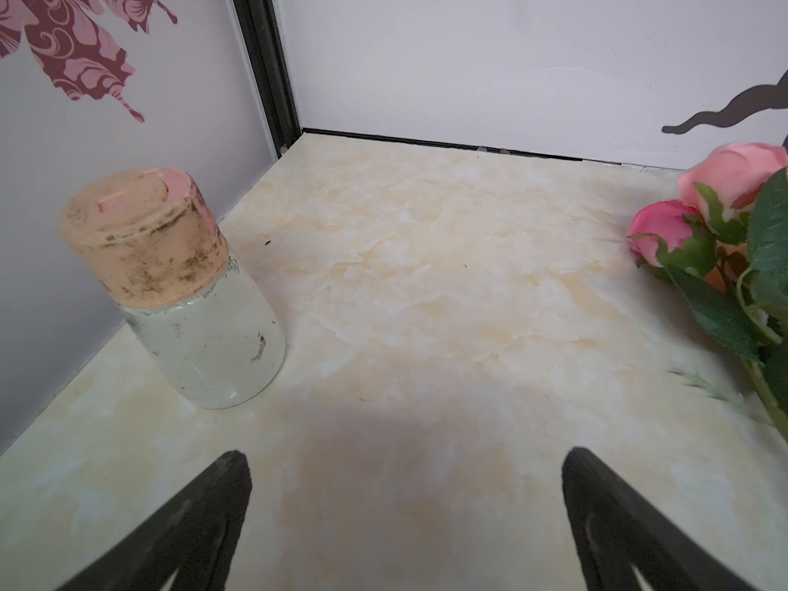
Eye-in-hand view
Please say whether the rose bouquet at <717, 243> lies to the right of the robot's hand. Answer: Yes
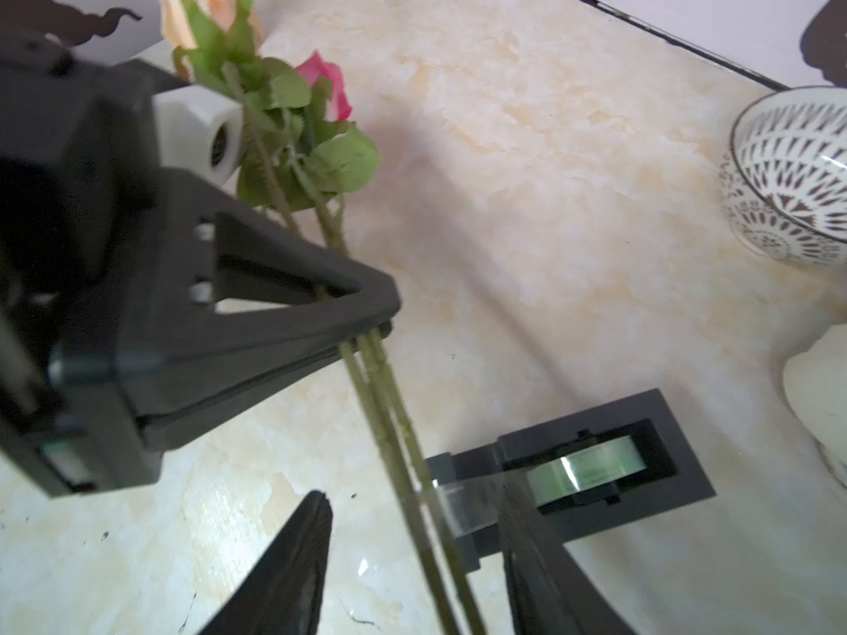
Please say whether the patterned bowl at <826, 170> lies to the right of the robot's hand. Answer: Yes
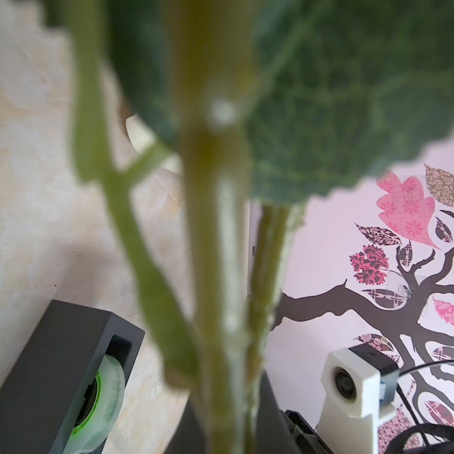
Please say whether the tape roll at <96, 420> lies to the right of the robot's hand. Answer: No
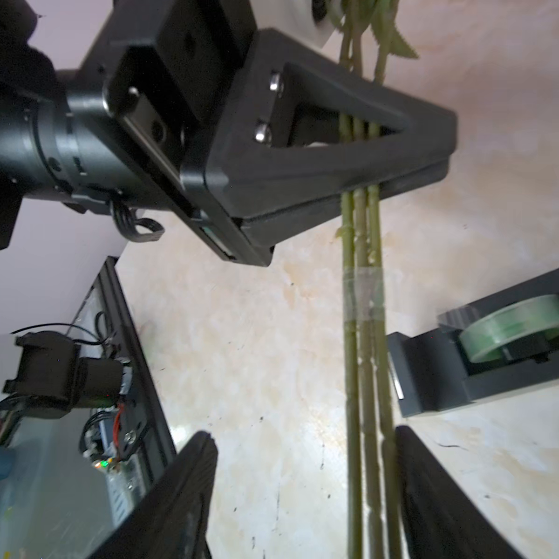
Please say whether the tape roll at <535, 315> lies to the right of the robot's hand. Answer: Yes
